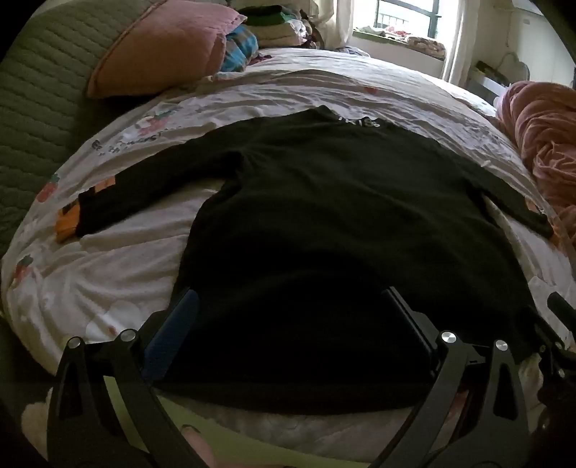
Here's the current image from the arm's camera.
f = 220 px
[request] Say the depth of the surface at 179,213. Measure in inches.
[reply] 9.4 inches
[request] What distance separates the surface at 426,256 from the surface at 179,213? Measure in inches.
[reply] 10.8 inches
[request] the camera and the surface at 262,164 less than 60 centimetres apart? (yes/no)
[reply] yes
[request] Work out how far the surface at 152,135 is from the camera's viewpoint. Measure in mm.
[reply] 377 millimetres
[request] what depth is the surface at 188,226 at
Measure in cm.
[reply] 22.7 centimetres
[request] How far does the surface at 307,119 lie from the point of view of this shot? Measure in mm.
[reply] 380 millimetres
